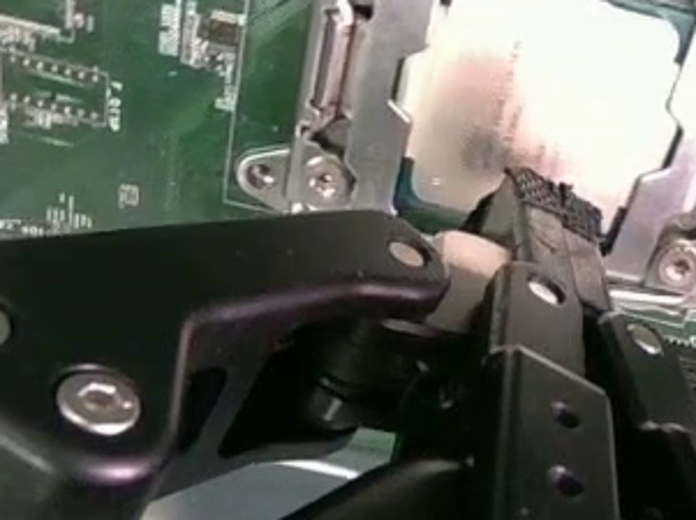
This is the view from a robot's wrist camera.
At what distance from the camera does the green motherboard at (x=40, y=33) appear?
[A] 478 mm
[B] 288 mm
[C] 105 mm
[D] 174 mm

[D] 174 mm

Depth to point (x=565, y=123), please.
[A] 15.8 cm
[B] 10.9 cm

[A] 15.8 cm

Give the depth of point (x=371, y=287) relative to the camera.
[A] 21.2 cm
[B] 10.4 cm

[B] 10.4 cm

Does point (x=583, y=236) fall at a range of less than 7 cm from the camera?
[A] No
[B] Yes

[A] No

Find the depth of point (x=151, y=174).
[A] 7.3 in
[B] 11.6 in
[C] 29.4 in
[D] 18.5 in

[A] 7.3 in

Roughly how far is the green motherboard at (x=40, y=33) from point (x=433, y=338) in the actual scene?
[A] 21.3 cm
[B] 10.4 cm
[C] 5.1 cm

[B] 10.4 cm

